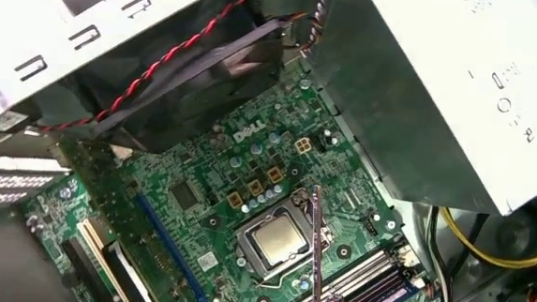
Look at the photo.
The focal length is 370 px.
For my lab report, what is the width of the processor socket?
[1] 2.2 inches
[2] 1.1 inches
[1] 2.2 inches
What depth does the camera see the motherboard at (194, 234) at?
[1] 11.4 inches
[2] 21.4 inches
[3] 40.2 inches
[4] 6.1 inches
[1] 11.4 inches
